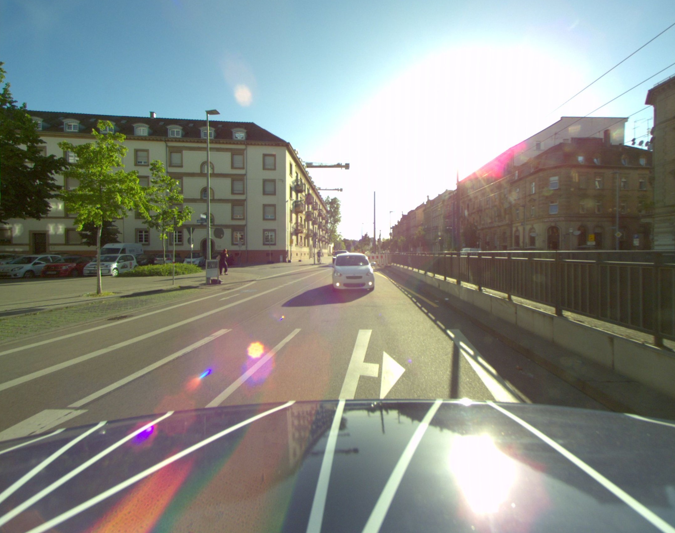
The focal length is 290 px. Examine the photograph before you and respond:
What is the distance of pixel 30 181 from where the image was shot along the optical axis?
744 inches

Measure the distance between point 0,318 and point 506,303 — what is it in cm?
1259

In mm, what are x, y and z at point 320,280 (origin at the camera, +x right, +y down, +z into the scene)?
(-959, 795, 16319)

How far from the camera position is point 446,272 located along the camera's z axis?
9734 millimetres

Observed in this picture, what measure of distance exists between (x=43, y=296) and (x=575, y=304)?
16.1 m

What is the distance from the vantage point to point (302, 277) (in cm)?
1911

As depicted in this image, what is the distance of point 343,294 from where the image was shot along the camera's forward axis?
11.1 metres

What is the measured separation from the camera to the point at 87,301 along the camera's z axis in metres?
10.3

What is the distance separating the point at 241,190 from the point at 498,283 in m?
34.9

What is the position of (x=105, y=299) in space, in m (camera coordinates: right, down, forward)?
(-8.45, 1.20, 10.68)

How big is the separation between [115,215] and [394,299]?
1106 cm

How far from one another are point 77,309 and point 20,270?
45.3 ft

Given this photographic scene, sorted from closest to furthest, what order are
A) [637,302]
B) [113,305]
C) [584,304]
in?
[637,302] < [584,304] < [113,305]

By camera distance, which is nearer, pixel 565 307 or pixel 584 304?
pixel 584 304

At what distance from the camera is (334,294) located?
11131mm

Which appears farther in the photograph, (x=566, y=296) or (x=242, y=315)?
(x=242, y=315)

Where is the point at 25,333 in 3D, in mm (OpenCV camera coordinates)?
(-7322, 1546, 6928)

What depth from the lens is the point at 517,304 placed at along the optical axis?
5.33m

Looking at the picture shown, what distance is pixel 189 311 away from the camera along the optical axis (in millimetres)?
9113

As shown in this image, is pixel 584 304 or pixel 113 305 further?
pixel 113 305

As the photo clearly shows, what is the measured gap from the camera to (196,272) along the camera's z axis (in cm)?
2128

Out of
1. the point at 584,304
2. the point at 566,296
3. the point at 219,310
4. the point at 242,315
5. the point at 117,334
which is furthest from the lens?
the point at 219,310

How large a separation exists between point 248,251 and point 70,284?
2155 cm
